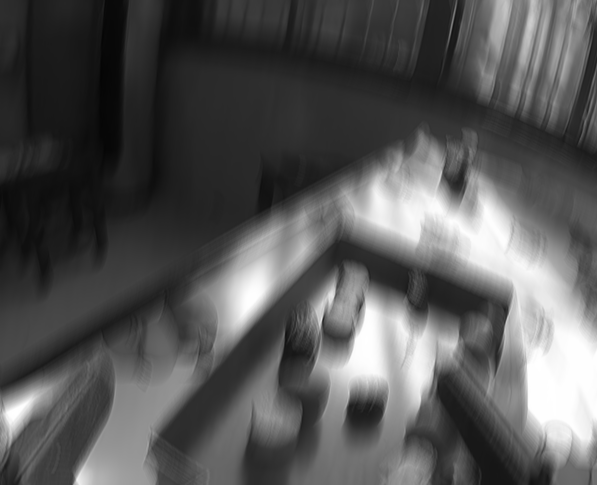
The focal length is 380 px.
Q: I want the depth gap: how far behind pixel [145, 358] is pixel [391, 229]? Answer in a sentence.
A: In this image, pixel [391, 229] is behind pixel [145, 358] by roughly 270 millimetres.
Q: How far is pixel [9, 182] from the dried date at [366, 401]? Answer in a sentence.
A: Measured in 3D, the distance from pixel [9, 182] to the dried date at [366, 401] is 1322 millimetres.
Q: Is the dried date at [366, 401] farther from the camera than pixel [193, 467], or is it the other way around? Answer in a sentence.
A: Ranking the dried date at [366, 401] and pixel [193, 467] by depth, the farther comes out as the dried date at [366, 401].
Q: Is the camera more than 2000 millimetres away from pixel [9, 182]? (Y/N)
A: N
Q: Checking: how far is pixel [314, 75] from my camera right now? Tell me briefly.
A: From the lens, pixel [314, 75] is about 1498 millimetres away.
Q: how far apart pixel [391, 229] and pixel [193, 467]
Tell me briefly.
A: The estimated distance from pixel [193, 467] to pixel [391, 229] is 401 millimetres.
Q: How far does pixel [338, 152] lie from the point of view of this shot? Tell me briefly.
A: In camera coordinates, pixel [338, 152] has a depth of 1577 millimetres.
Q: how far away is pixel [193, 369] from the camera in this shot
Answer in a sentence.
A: In this image, the depth of pixel [193, 369] is roughly 254 millimetres.
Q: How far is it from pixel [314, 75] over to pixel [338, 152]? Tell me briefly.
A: From pixel [314, 75] to pixel [338, 152] it is 343 millimetres.
